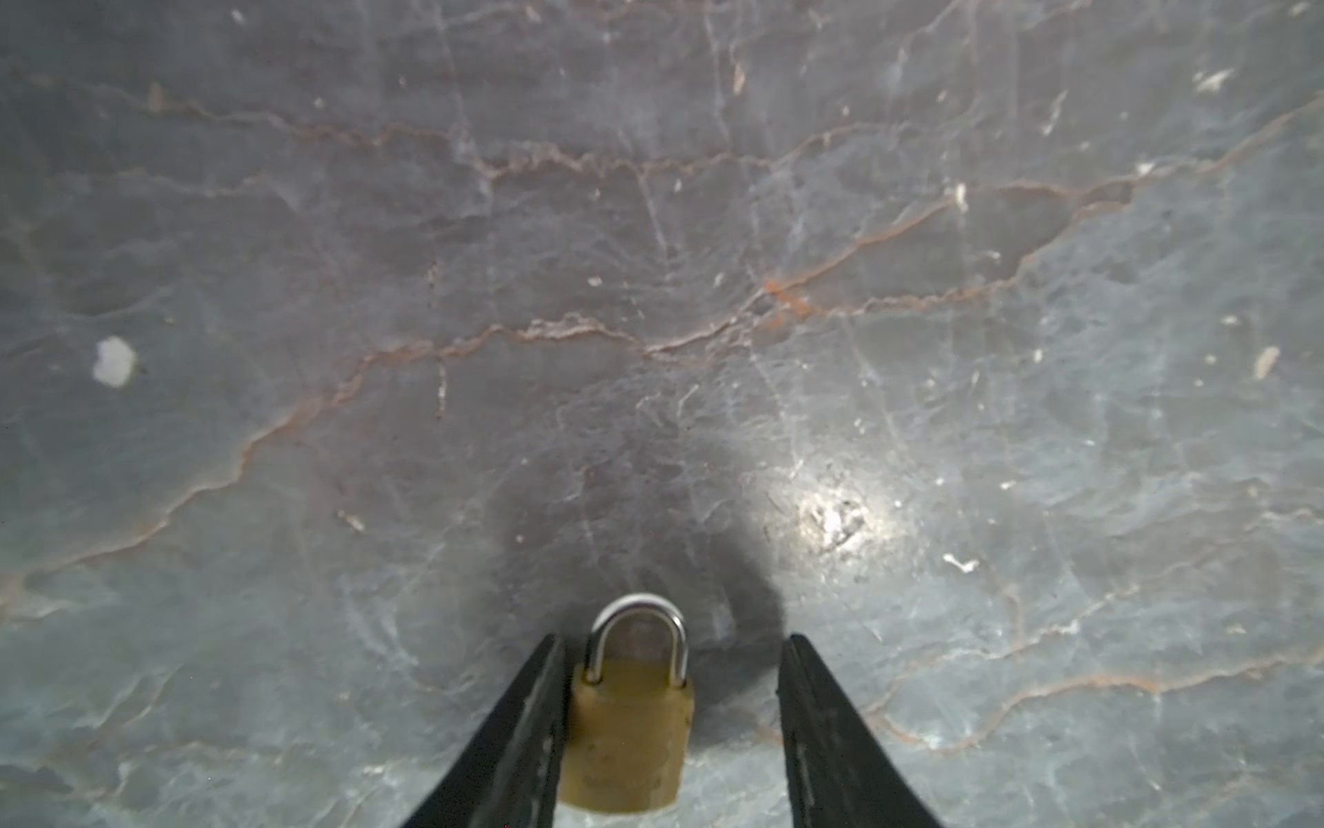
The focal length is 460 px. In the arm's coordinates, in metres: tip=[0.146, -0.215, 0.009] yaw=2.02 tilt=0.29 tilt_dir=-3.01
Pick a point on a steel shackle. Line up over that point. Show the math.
Steel shackle: at (641, 602)
Spot straight below the gripper: (666, 667)
Gap right in the picture: about -0.005 m
Gap up in the picture: about 0.011 m
Picture right, in the arm's axes = (cos(yaw), sin(yaw)) = (cos(2.02), sin(2.02)) = (-0.434, 0.901)
Picture up, in the arm's axes = (-sin(yaw), cos(yaw)) = (-0.901, -0.434)
Move = gap right * picture right + gap up * picture up = -0.005 * (-0.434, 0.901) + 0.011 * (-0.901, -0.434) = (-0.008, -0.009) m
Target = tip + move = (0.146, -0.215) + (-0.008, -0.009) = (0.138, -0.224) m
Length of the move = sqrt((-0.008)^2 + (-0.009)^2) = 0.012 m
Already lined up (within 0.02 m)? 0.012 < 0.02, so yes
